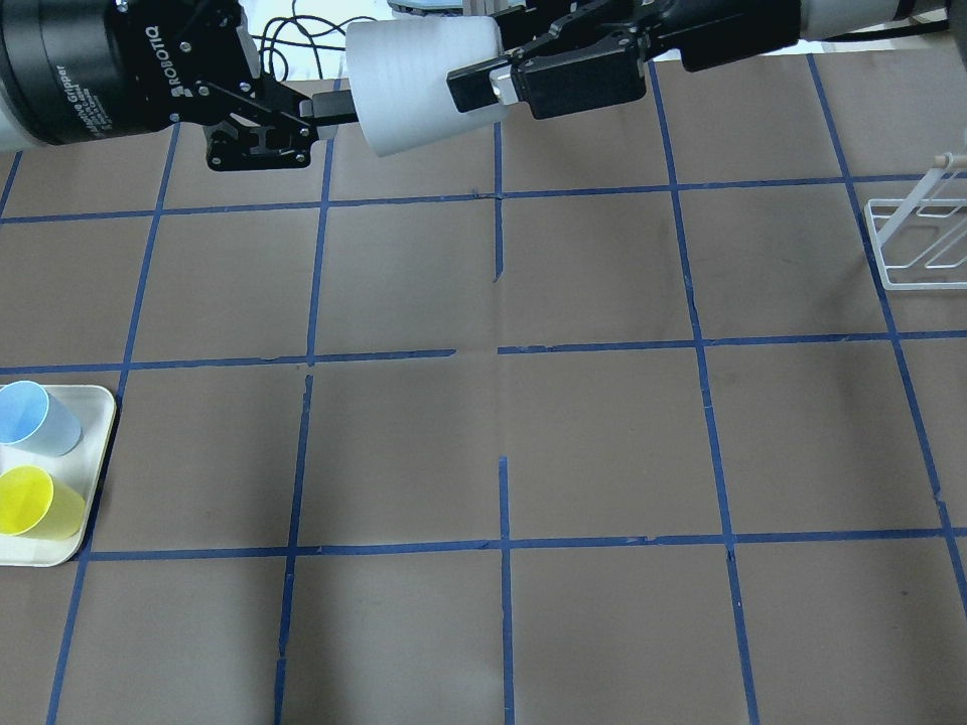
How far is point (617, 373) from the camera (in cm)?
86.4
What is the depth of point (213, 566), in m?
0.796
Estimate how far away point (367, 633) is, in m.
0.752
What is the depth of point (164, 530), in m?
0.811
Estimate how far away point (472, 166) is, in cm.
100.3
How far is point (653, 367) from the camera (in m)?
0.864
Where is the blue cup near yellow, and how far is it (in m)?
(24, 414), 0.842 m
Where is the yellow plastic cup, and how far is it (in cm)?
(28, 500), 80.5 cm
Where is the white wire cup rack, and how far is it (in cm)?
(964, 234), 89.8 cm
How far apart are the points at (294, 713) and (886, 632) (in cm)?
61.6
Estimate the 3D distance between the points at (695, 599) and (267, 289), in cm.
65.4
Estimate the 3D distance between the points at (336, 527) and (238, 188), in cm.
52.0
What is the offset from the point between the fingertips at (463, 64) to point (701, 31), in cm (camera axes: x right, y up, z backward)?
11.8, -1.2, 6.8
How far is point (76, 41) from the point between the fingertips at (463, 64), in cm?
19.8
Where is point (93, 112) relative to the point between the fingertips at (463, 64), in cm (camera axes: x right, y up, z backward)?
-17.9, -5.2, 6.8
